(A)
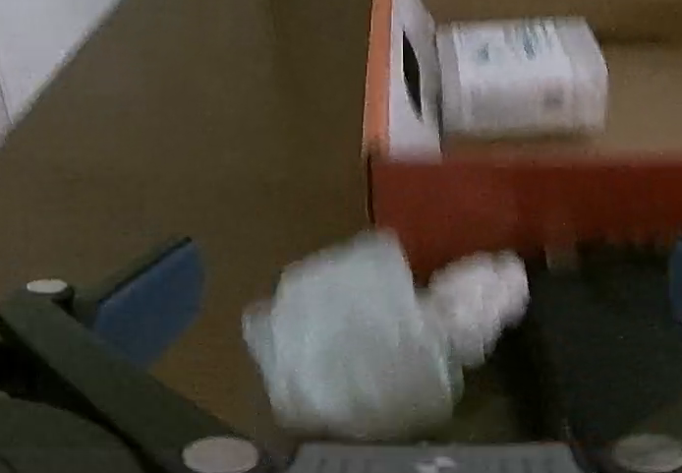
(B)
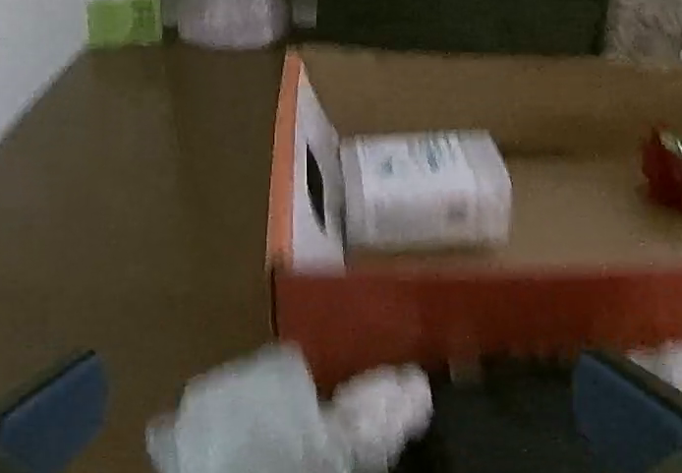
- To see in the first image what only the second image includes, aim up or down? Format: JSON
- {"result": "up"}
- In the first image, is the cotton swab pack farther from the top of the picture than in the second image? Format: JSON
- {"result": "no"}
